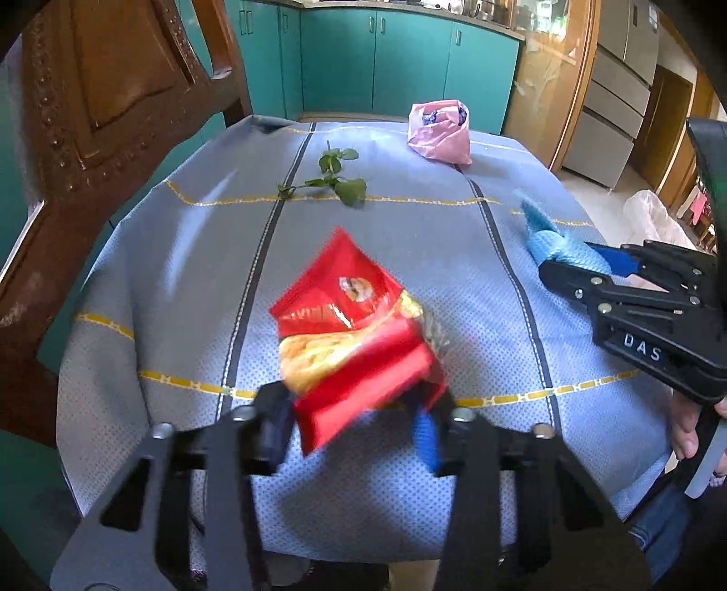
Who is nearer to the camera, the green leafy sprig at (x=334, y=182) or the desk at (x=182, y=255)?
The desk
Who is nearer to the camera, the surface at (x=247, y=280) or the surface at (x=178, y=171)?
The surface at (x=247, y=280)
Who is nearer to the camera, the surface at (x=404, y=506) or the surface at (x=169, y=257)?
The surface at (x=404, y=506)
